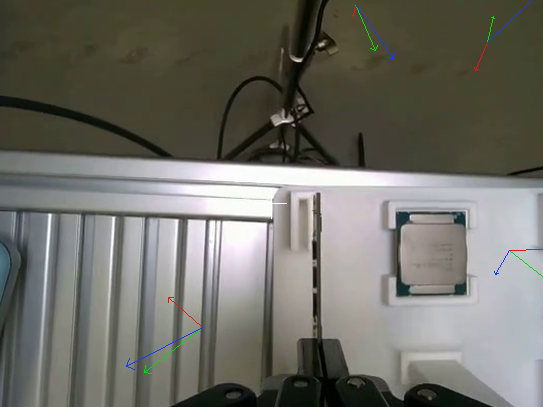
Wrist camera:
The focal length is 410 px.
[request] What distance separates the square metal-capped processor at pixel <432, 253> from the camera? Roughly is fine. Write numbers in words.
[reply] Two hundred forty-four millimetres.
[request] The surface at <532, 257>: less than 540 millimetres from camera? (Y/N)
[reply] Y.
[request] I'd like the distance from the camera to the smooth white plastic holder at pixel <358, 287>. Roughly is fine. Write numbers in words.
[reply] Two hundred fifty-six millimetres.
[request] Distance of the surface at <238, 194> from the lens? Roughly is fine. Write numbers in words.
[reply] Two hundred sixty-six millimetres.
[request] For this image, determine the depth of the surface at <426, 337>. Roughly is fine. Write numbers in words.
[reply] Two hundred fifty-five millimetres.
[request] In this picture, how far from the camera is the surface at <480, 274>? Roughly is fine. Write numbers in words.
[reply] Two hundred fifty-seven millimetres.
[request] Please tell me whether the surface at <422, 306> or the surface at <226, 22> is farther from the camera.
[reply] The surface at <226, 22>.
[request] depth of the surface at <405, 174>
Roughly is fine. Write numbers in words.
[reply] Two hundred sixty-six millimetres.
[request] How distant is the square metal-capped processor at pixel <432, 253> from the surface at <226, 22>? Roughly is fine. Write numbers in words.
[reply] One thousand seventy-nine millimetres.
